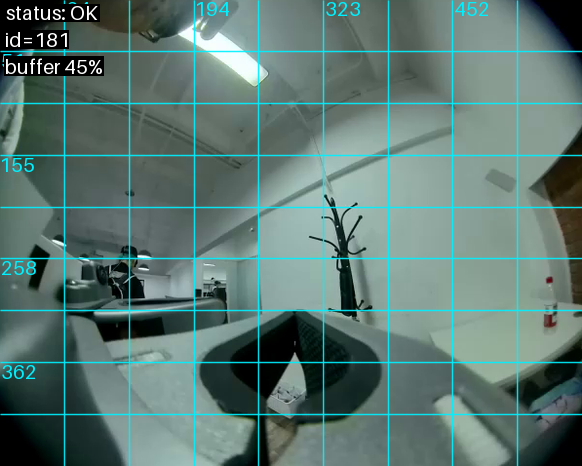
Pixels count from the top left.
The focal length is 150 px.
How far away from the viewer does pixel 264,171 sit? 7.2 feet.
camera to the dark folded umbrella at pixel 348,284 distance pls 2.5 feet.
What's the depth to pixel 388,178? 3.5 feet.
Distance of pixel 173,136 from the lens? 6.1 feet.
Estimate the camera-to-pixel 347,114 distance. 4.6 feet.
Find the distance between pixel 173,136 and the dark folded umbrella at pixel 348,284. 10.5 feet.
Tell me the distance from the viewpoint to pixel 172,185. 10.4 feet.
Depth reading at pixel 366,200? 3.8 feet.
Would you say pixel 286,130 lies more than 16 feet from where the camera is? No.
